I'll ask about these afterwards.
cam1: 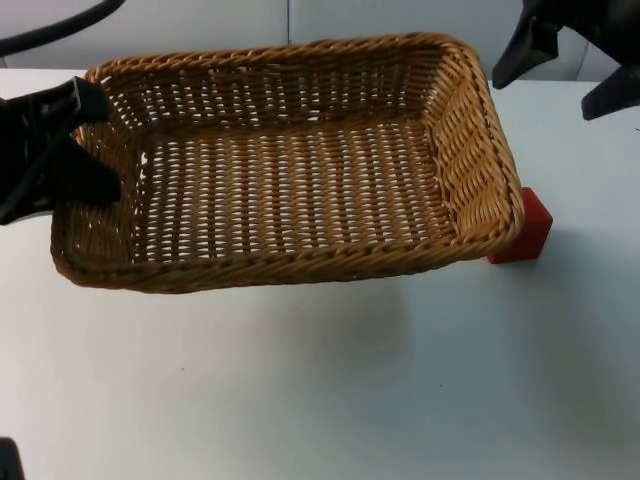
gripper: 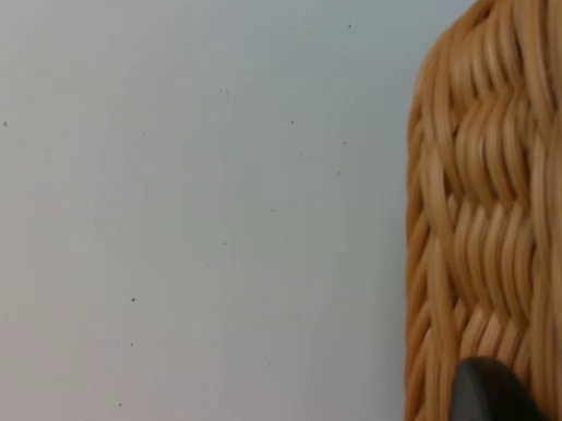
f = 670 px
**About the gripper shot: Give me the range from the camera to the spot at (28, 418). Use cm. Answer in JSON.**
{"answer_cm": 20.3}

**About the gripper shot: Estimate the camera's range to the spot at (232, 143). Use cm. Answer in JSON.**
{"answer_cm": 26.2}

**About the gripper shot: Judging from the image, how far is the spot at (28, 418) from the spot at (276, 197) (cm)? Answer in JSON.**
{"answer_cm": 11.9}

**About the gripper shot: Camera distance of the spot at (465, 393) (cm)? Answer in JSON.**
{"answer_cm": 11.0}

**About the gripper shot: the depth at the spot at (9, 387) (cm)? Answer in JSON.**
{"answer_cm": 20.2}

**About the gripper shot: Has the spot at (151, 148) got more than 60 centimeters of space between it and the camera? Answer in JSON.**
{"answer": false}

